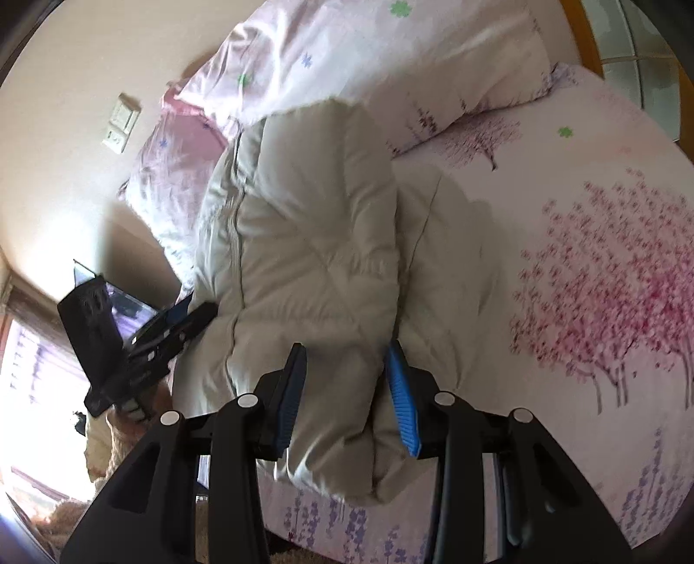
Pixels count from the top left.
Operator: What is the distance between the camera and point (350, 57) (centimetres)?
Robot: Roughly 22 centimetres.
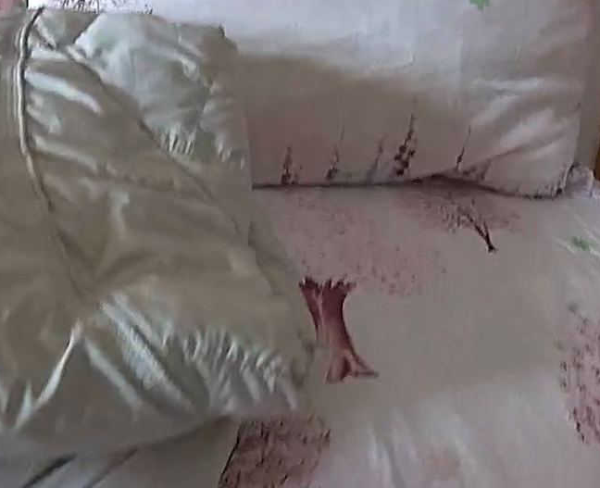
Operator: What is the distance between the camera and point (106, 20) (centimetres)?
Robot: Roughly 27 centimetres.
